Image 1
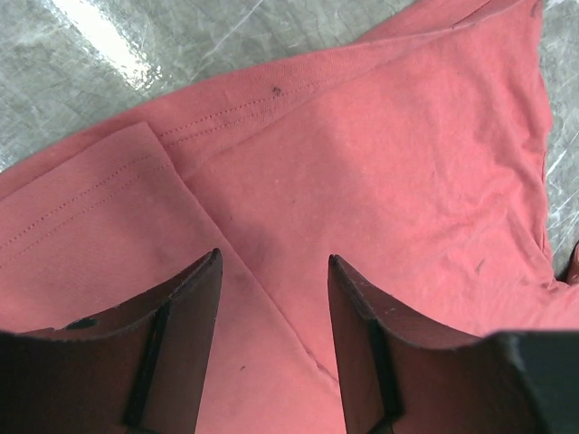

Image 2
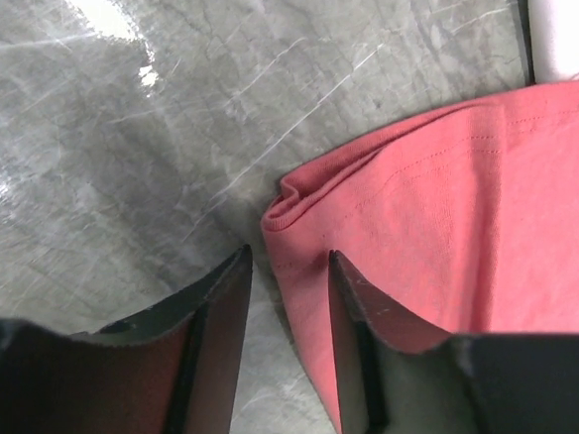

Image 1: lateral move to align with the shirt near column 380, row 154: right by 64 mm
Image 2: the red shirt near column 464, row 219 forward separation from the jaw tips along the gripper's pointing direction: 37 mm
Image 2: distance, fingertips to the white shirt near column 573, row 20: 162 mm
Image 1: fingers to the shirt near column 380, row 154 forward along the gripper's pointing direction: 97 mm
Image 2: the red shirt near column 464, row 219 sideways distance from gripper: right by 84 mm
